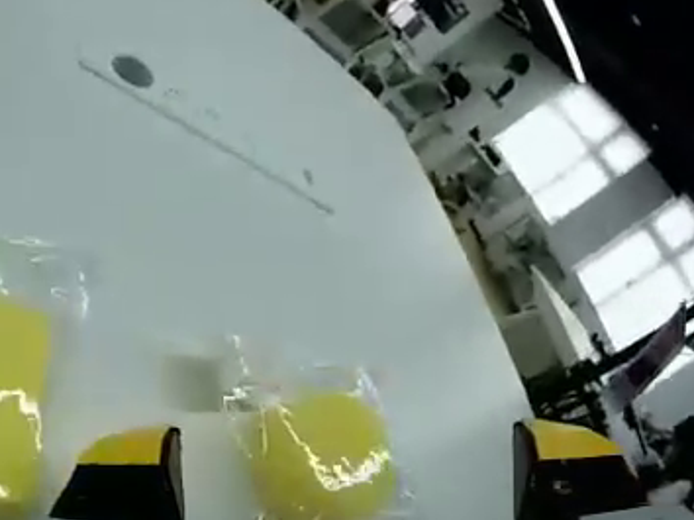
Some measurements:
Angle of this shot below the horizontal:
26 deg
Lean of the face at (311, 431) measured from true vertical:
83 deg
